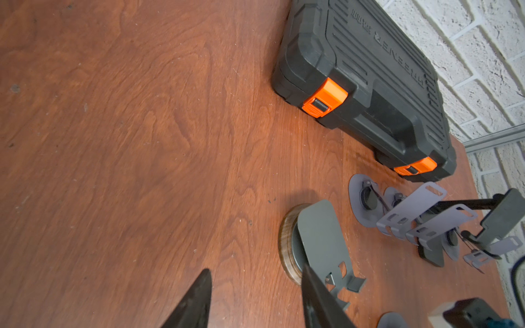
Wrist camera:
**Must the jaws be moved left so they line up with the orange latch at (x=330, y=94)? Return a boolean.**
False

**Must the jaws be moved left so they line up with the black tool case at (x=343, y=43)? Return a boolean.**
False

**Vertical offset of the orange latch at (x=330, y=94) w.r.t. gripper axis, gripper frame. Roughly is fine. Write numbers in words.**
Up six centimetres

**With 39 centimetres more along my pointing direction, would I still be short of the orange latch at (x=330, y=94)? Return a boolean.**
False

